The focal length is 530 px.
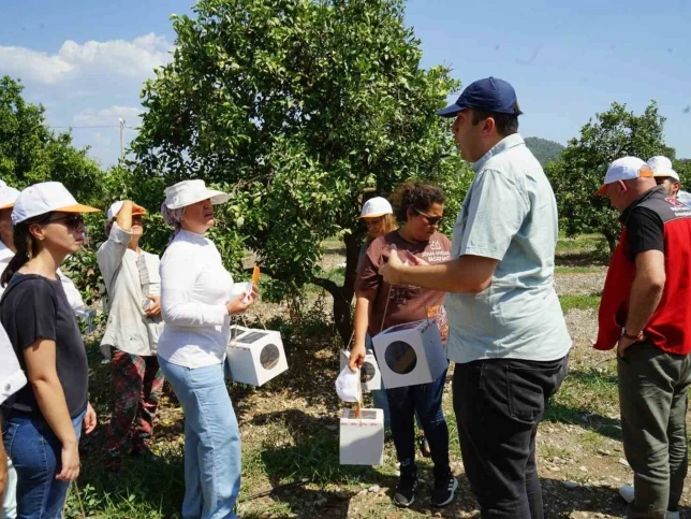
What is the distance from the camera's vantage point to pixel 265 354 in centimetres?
371

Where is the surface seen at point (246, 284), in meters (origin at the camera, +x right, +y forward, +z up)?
(-0.58, 3.10, -0.14)

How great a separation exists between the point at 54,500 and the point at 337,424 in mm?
3025

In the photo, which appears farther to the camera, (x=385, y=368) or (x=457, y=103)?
(x=385, y=368)

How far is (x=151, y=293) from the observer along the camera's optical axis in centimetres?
418

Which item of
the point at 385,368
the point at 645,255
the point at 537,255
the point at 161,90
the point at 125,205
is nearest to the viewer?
the point at 537,255

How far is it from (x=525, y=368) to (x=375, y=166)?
11.4 ft

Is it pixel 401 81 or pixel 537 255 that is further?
pixel 401 81

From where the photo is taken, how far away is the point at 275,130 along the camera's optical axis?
5.06 meters

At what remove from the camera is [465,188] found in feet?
17.7

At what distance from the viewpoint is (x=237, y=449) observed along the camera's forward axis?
9.98 feet

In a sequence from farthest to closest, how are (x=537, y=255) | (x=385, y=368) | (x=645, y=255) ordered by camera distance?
(x=385, y=368) → (x=645, y=255) → (x=537, y=255)

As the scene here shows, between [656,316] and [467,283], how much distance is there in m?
1.43

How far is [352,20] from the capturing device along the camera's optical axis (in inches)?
206

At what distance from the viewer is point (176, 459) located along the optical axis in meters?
4.01

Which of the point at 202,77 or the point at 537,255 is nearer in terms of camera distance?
the point at 537,255

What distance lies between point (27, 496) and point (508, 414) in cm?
196

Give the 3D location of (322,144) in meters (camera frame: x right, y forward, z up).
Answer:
(-0.23, 5.22, 1.14)

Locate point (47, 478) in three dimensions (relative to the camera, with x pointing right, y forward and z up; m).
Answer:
(-1.21, 2.17, -0.89)

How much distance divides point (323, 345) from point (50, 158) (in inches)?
605

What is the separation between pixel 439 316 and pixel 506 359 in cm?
137

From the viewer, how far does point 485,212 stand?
205 centimetres

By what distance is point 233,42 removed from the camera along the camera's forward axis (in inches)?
195
